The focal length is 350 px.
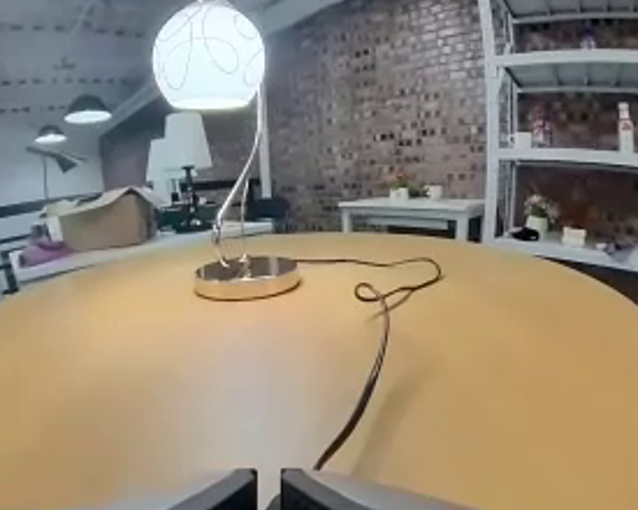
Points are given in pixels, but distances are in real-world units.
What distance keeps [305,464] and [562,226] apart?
223.8cm

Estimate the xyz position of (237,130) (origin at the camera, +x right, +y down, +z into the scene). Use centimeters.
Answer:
(-83.4, -133.5, 359.1)

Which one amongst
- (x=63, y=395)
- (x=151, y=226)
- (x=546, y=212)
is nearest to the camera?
(x=63, y=395)

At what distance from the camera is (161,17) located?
291.7 cm

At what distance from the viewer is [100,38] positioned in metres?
3.333

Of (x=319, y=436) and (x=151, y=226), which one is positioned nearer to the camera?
(x=319, y=436)

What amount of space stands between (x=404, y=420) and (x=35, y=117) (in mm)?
6755

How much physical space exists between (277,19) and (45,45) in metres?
2.571

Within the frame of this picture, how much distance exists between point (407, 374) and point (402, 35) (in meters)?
2.733

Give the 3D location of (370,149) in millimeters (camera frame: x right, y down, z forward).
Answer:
(401, -819, 2713)

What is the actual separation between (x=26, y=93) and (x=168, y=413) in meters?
6.458

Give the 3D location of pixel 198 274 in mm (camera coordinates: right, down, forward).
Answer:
(-167, 26, 466)

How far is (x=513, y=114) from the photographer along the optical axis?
6.316 feet

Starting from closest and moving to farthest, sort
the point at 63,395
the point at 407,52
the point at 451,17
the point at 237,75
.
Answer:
the point at 63,395
the point at 237,75
the point at 451,17
the point at 407,52

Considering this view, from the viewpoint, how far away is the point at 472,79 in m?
2.129

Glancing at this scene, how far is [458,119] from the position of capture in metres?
2.249

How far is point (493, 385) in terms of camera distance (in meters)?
0.230

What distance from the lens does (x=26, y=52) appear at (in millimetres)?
2777

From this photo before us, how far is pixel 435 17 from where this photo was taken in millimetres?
2172

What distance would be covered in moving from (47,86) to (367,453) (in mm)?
6602

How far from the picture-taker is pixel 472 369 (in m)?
0.254

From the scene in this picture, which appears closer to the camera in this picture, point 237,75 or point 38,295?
point 237,75

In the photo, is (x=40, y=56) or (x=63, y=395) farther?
(x=40, y=56)
